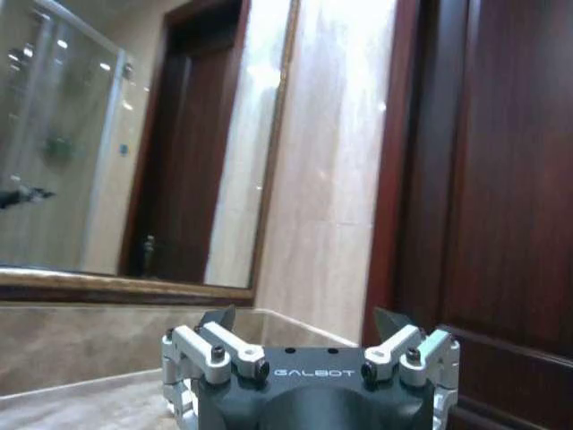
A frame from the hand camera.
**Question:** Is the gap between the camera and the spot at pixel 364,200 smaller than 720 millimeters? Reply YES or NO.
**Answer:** NO

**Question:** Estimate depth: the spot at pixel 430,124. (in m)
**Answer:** 0.991 meters

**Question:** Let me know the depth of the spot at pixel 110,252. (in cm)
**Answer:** 173.4 centimeters

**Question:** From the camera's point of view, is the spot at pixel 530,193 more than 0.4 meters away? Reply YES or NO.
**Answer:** YES

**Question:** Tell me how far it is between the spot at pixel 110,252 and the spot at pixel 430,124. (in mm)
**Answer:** 1753 millimeters

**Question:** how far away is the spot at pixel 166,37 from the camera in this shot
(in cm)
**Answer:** 175.7 centimeters

